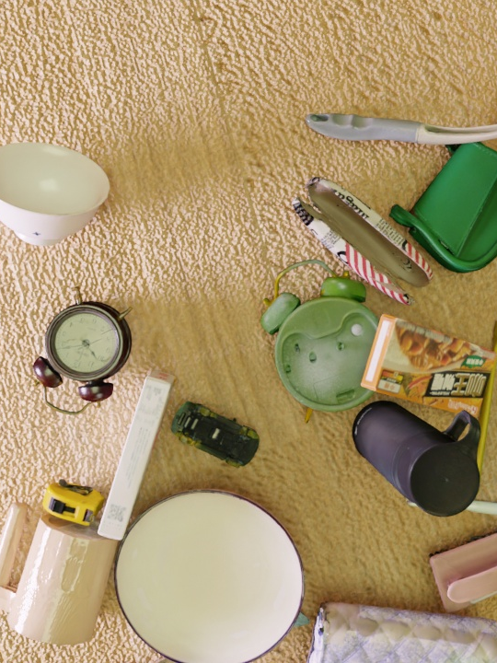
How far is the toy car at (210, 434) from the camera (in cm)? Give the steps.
Edges: (175, 414), (256, 453)
True span parallel to the image plane: about 9.2 cm
Span in pixels = sqrt((256 - 175)^2 + (453 - 414)^2) = 90 px
Focal length: about 840 px
Depth = focal length * true span / span in pixels = 840 * 9.2 / 90 = 85.9 cm
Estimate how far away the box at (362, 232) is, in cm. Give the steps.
Edges: (306, 183), (427, 284)
True span parallel to the image plane: about 16.1 cm
Span in pixels = sqrt((427 - 306)^2 + (284 - 183)^2) = 158 px
Depth = focal length * true span / span in pixels = 840 * 16.1 / 158 = 85.6 cm
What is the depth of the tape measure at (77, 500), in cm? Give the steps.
Edges: (44, 493), (100, 511)
True span parallel to the image plane: about 5.8 cm
Span in pixels = sqrt((100 - 44)^2 + (511 - 493)^2) = 59 px
Depth = focal length * true span / span in pixels = 840 * 5.8 / 59 = 82.6 cm
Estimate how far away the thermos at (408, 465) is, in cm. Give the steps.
Edges: (352, 437), (479, 437)
True span parallel to the image plane: about 11.9 cm
Span in pixels = 479 - 352 = 127 px
Depth = focal length * true span / span in pixels = 840 * 11.9 / 127 = 78.7 cm
